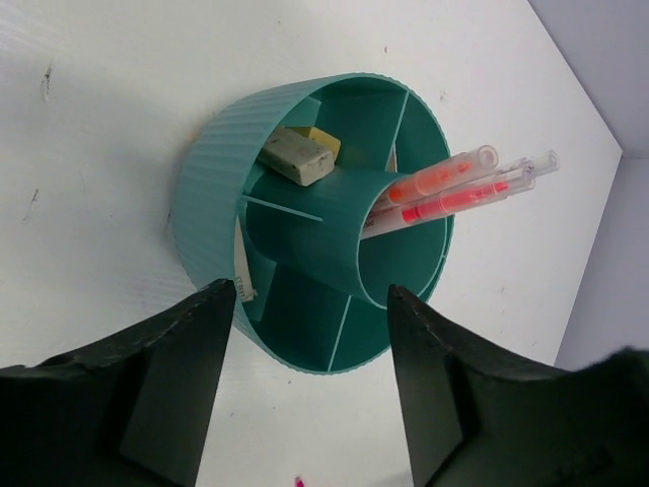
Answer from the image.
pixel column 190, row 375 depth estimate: 10 centimetres
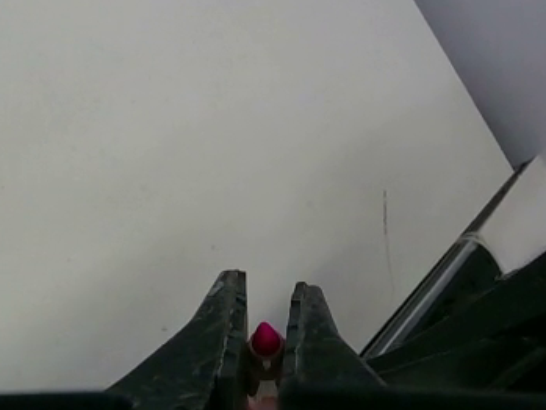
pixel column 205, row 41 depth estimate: 49 centimetres
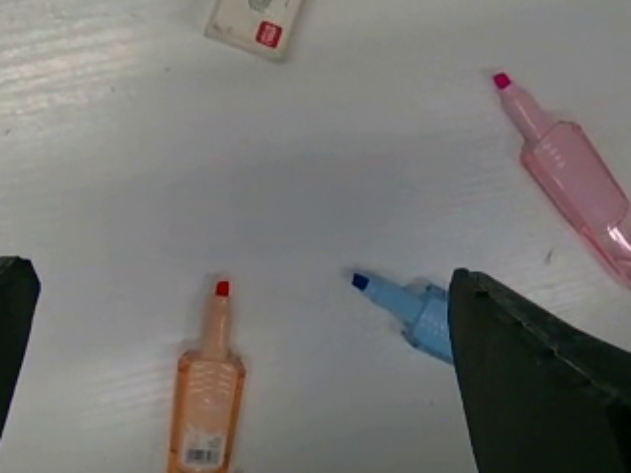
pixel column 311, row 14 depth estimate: 30 centimetres
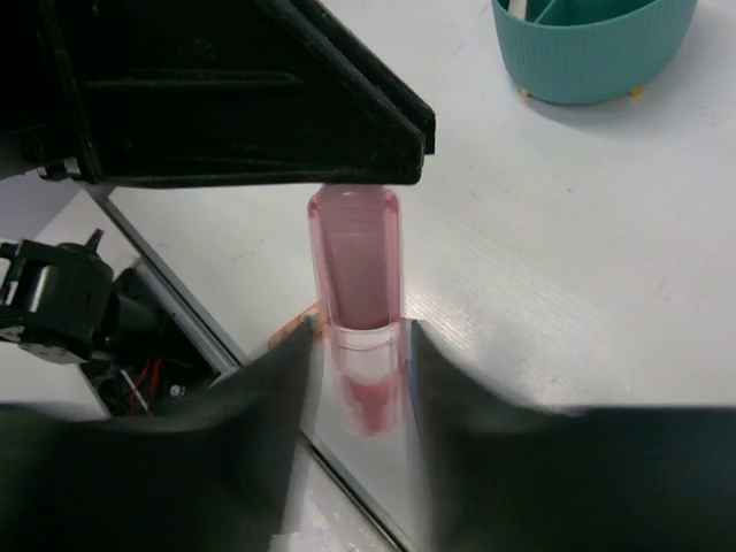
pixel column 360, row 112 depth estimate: 11 centimetres
